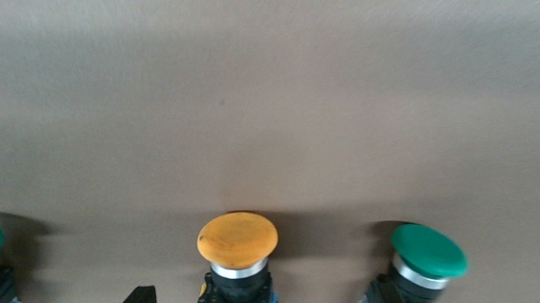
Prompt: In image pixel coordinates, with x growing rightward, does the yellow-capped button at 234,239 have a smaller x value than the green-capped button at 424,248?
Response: yes

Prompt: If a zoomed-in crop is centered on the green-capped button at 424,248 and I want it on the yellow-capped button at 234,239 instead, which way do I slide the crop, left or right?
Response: left

